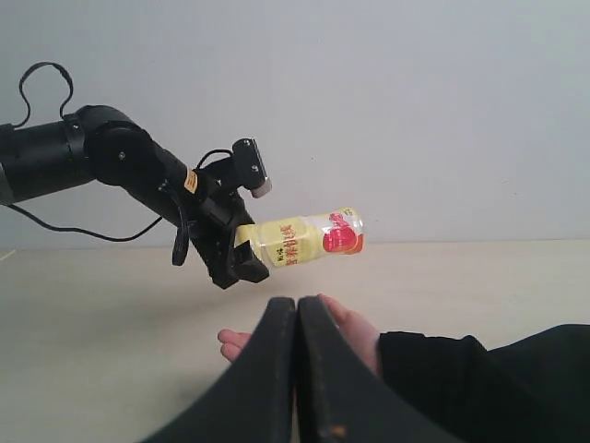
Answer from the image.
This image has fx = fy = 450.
Are the camera and the spot at pixel x=258, y=239 less than 20 cm apart?
no
Camera-to-spot at pixel x=64, y=176 range, in centimeters? No need to be exact.
41 cm
Report the depth value at the spot at pixel x=35, y=101. Give it in centimeters. No need to be exact.
82 cm
Please report how much more distance separates the camera from the spot at pixel x=296, y=278 than from the spot at pixel x=282, y=242. Give it in centimeters. No need to be exact.
25 cm
At what distance from the camera does the spot at pixel x=349, y=182 appear, in centimeters? No need to be exact.
76 cm
what's the real distance the spot at pixel x=48, y=42 to the spot at pixel x=258, y=239
Give it in centimeters. No need to be exact.
55 cm
